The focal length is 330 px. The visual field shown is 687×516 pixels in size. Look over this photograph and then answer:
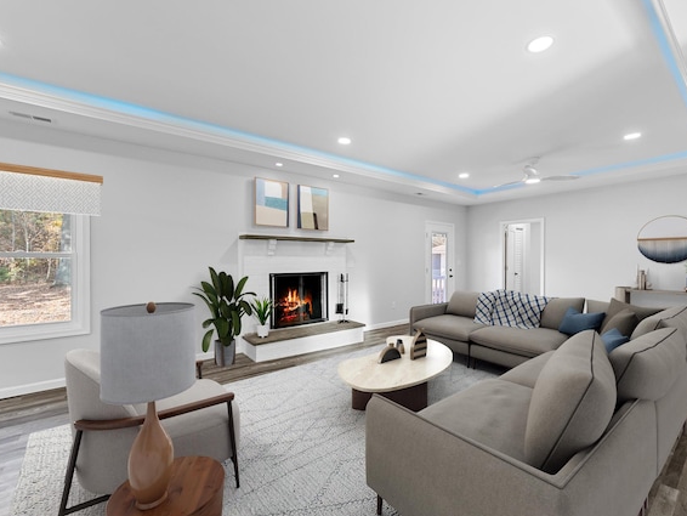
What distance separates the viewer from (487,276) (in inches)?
281

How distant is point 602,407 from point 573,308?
294cm

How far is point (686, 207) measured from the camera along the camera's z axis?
464 cm

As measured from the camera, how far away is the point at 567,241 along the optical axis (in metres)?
5.90

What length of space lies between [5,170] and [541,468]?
4.44 metres

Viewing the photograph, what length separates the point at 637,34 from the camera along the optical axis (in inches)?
77.1

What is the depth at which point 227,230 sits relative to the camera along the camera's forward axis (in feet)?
14.2

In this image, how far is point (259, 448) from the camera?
223 cm

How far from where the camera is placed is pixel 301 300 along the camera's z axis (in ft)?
16.4

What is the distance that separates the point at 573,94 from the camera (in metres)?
2.67

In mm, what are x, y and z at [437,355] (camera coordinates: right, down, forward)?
(875, 899, 3027)

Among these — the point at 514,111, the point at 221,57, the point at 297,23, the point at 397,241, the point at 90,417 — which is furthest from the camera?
the point at 397,241

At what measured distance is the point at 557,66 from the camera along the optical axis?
2.30m

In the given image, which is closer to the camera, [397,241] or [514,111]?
[514,111]

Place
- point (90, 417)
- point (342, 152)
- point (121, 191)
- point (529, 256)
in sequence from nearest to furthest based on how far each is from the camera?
point (90, 417) → point (121, 191) → point (342, 152) → point (529, 256)

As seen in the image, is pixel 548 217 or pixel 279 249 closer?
pixel 279 249

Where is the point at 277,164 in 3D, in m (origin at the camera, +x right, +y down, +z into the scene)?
(-0.85, -1.21, 4.37)

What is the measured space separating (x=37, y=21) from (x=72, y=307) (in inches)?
99.1

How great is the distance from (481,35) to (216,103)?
2232mm

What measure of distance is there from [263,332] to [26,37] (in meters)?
3.29

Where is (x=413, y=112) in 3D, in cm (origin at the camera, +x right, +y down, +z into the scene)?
(66, -137, 312)

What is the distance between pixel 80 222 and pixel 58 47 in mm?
1709

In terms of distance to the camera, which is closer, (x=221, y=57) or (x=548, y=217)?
(x=221, y=57)
